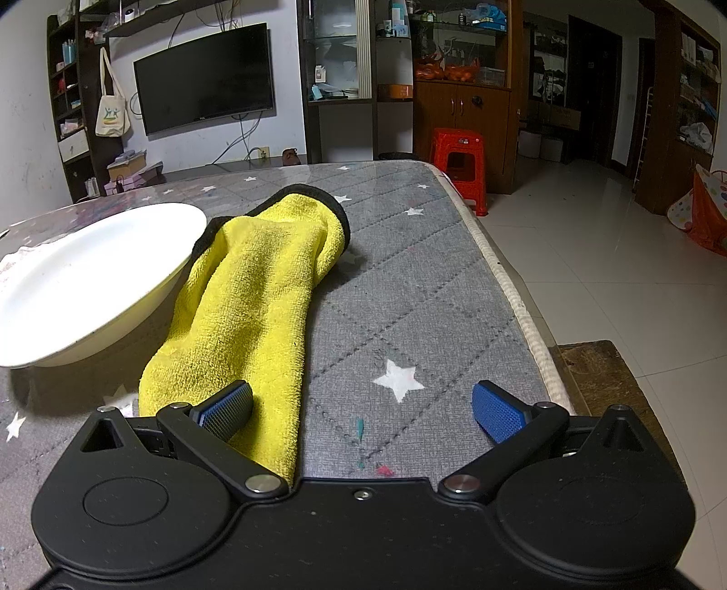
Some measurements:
How much distance separates the camera from point (461,145)? Measure in cm. Write numbers in words.
One hundred seventy-five centimetres

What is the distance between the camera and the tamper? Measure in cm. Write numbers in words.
Not in the image

Determine whether point (412,27) is located at a distance greater than 370 centimetres from the camera.
No

Could you estimate how far the fluffy yellow microfibre cloth is from the camera? Measure in cm. Write numbers in words.
Nineteen centimetres

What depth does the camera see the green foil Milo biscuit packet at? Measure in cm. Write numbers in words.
Can't see any green foil Milo biscuit packet

